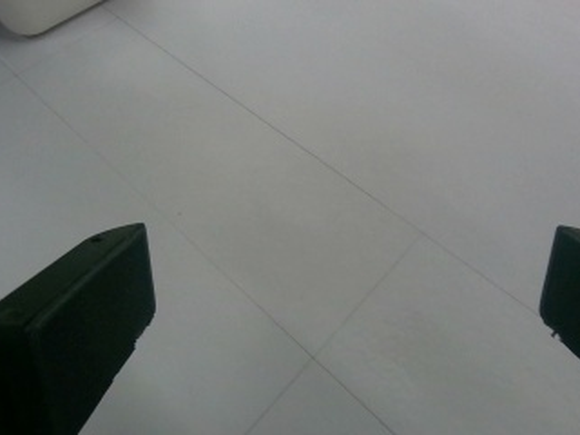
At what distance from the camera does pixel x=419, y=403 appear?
around 181 mm

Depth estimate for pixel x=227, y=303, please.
around 211 mm

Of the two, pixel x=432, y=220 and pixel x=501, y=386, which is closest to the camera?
pixel x=501, y=386

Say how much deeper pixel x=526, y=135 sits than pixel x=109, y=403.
around 60 mm

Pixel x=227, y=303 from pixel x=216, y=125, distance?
around 125 mm

